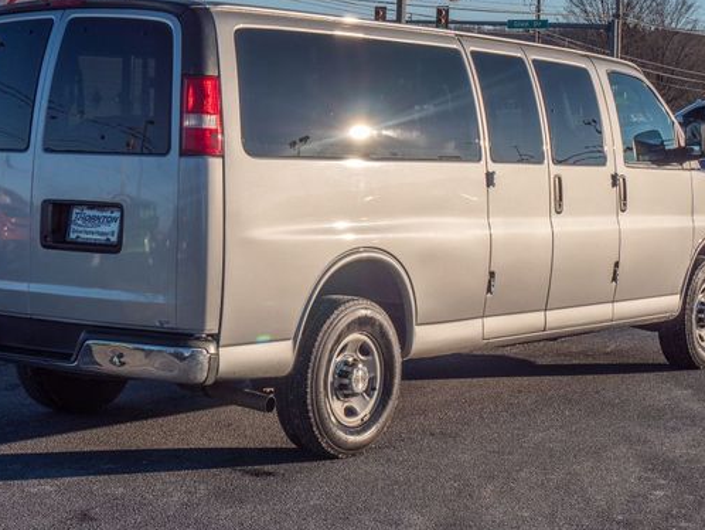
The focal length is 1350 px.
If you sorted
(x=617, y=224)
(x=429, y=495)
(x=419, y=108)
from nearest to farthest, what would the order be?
(x=429, y=495) < (x=419, y=108) < (x=617, y=224)

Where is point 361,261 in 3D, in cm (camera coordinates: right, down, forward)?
(5, -2, 673)

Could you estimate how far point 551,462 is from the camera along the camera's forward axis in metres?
6.63

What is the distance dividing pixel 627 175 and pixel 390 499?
373 cm

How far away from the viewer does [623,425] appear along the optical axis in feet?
24.8

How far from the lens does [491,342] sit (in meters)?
7.77

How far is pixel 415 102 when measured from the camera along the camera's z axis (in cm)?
711

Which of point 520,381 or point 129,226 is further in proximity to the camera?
point 520,381

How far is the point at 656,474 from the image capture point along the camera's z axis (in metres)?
6.45

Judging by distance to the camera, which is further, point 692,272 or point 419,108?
point 692,272

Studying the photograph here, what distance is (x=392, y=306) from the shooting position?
23.5 ft

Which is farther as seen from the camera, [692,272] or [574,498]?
[692,272]

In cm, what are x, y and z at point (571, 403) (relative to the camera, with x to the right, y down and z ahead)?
(133, 84, 822)

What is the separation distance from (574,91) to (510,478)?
10.1 feet

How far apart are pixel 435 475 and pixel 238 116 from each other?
189cm

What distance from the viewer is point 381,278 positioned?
23.0 feet

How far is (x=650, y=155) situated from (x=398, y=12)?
2108cm

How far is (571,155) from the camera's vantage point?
8308 mm

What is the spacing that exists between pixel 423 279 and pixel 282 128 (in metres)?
1.29

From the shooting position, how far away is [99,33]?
6289 millimetres

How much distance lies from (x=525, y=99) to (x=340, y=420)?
2446 millimetres

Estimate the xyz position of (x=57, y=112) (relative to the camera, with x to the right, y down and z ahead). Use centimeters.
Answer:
(-139, -72, 630)

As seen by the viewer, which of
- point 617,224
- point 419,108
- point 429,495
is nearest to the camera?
point 429,495
